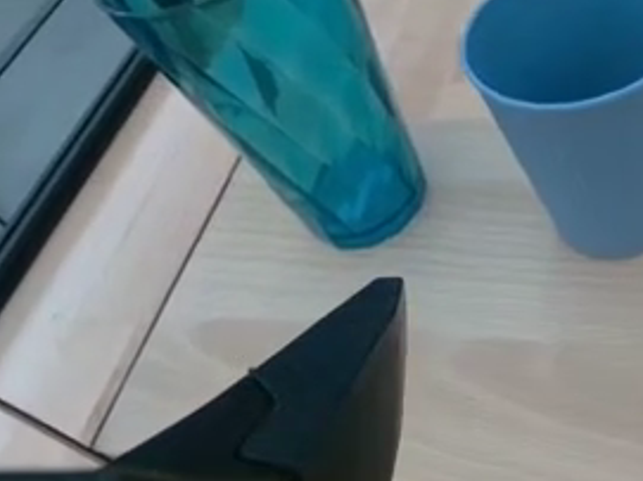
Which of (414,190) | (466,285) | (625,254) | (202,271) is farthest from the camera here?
(202,271)

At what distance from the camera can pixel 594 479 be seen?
26.3 centimetres

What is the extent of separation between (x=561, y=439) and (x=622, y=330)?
0.163ft

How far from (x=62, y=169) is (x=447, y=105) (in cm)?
28.0

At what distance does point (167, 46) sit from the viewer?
0.271 meters

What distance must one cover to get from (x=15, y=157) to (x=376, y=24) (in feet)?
6.406

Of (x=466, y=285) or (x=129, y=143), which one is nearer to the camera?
(x=466, y=285)

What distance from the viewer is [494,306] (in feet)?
1.058

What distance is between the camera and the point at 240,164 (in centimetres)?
44.9

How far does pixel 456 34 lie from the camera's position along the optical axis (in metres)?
0.515

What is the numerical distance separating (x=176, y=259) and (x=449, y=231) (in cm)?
20.1

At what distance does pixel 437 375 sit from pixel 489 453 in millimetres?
41

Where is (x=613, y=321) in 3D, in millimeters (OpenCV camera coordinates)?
(116, 33, 294)

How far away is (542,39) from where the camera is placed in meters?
0.289

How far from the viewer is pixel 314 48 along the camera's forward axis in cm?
28.2

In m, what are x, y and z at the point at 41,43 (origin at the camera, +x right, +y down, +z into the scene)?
(-0.902, -0.655, 2.695)

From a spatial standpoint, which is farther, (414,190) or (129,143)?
(129,143)

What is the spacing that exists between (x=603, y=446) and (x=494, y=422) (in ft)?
0.140

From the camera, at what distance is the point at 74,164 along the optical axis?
58.5cm

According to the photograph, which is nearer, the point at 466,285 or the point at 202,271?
the point at 466,285

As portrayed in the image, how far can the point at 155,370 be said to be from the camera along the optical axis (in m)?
0.385

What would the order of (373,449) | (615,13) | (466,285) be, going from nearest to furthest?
(373,449)
(615,13)
(466,285)

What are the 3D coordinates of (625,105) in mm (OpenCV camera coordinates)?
(95, -42, 226)
